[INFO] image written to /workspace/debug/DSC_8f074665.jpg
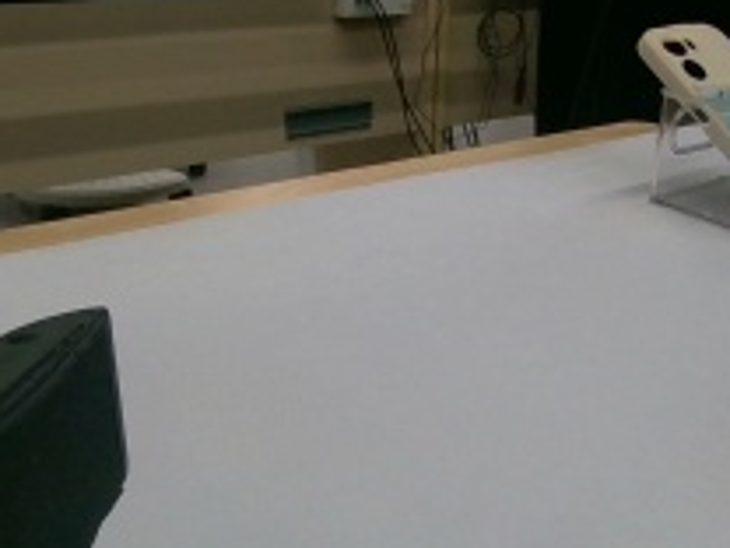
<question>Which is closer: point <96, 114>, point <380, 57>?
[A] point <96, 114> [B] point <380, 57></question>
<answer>[A] point <96, 114></answer>
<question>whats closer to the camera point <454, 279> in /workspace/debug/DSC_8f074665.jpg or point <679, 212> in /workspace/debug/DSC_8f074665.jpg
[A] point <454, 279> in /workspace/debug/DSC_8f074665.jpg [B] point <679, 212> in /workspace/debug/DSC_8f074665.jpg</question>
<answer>[A] point <454, 279> in /workspace/debug/DSC_8f074665.jpg</answer>
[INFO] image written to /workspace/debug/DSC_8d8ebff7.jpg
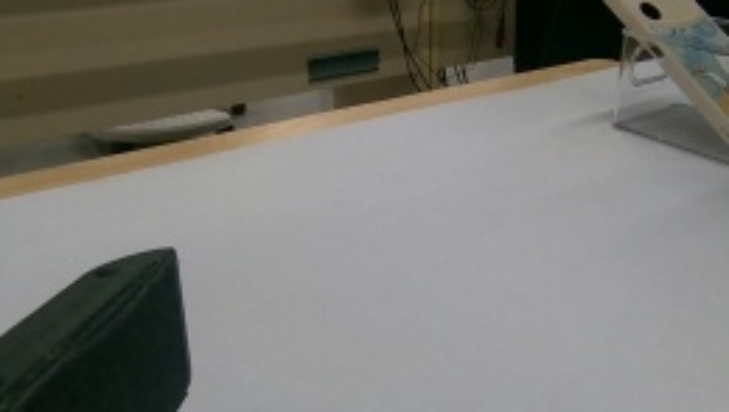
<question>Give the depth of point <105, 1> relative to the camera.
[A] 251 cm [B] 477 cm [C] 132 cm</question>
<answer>[C] 132 cm</answer>
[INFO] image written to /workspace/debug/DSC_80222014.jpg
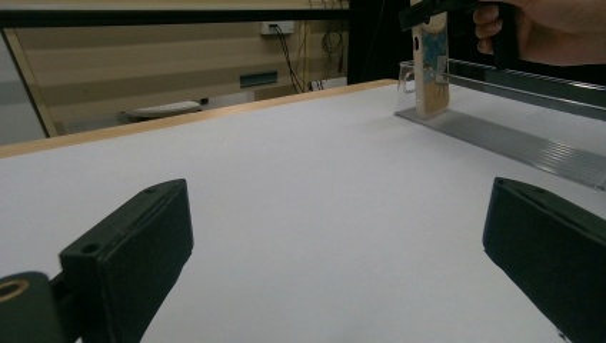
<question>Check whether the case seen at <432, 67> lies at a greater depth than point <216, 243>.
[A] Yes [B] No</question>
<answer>[A] Yes</answer>
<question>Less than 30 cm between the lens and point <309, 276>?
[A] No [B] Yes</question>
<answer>[B] Yes</answer>
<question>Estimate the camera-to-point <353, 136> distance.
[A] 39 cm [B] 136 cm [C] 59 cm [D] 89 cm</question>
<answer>[A] 39 cm</answer>
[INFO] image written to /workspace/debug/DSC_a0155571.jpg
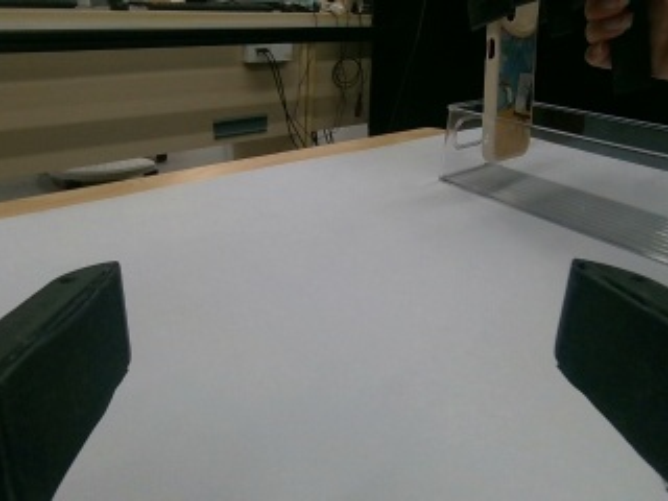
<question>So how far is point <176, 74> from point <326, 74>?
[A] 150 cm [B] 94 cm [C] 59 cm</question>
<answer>[C] 59 cm</answer>
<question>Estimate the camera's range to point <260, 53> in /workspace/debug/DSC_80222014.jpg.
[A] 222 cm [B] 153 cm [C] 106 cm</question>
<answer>[B] 153 cm</answer>
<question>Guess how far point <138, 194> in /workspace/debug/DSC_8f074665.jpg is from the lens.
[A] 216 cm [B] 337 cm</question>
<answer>[A] 216 cm</answer>
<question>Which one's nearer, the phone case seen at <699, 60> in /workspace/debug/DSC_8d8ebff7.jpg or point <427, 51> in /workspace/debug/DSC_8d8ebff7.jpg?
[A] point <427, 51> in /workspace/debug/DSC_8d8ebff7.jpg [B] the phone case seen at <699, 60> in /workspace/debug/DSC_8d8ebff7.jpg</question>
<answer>[B] the phone case seen at <699, 60> in /workspace/debug/DSC_8d8ebff7.jpg</answer>
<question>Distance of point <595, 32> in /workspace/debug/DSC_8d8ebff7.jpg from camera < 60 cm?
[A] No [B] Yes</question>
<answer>[A] No</answer>
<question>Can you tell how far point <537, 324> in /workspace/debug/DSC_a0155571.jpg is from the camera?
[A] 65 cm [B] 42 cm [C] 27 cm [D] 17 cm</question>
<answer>[C] 27 cm</answer>
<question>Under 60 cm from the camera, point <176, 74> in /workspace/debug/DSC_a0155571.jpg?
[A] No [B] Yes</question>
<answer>[A] No</answer>
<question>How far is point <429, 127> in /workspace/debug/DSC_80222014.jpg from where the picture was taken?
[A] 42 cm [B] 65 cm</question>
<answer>[A] 42 cm</answer>
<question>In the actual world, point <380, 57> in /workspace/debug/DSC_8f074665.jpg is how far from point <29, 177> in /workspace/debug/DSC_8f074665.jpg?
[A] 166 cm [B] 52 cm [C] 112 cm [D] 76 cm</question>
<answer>[D] 76 cm</answer>
